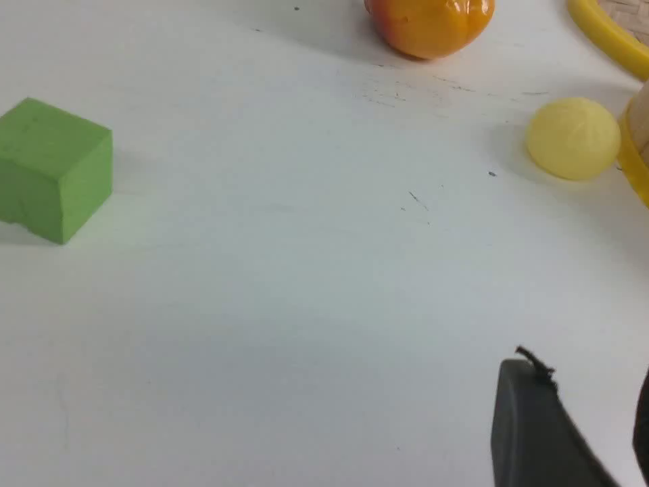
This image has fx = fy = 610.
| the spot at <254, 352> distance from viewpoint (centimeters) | 22.8 |
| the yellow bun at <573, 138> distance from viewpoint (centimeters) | 34.0 |
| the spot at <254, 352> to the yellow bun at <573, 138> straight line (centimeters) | 22.5 |
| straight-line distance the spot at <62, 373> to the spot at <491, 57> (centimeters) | 36.2 |
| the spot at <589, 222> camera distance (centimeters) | 33.7 |
